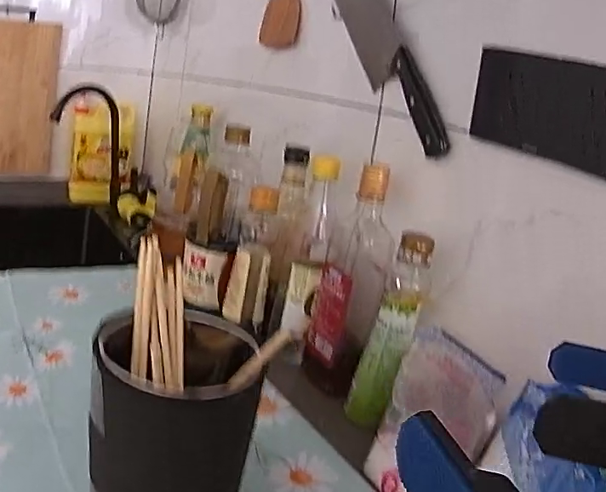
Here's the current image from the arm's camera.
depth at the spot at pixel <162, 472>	273 mm
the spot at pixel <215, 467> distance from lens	287 mm
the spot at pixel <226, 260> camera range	691 mm
